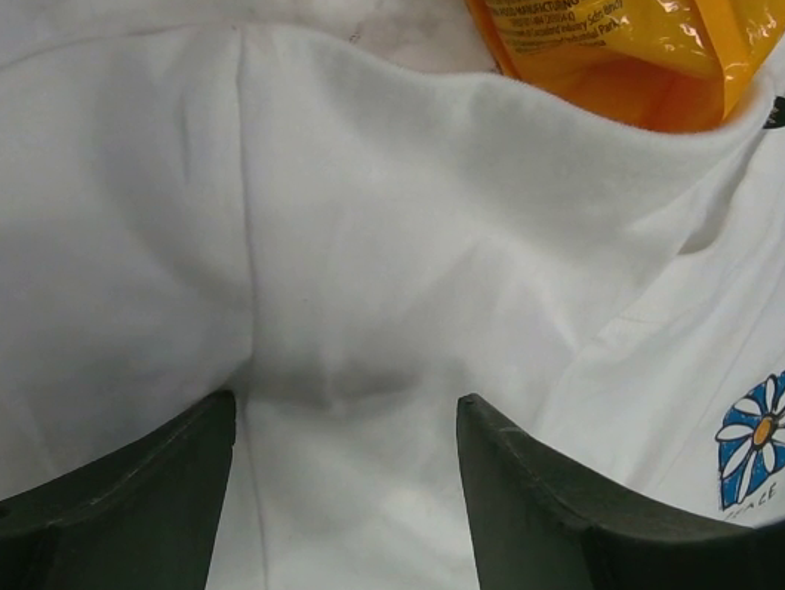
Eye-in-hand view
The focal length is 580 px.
Input: What about the printed blue-and-white daisy at pixel 759,432, within 50 cm of the jaw tips? (Y/N)
Output: Y
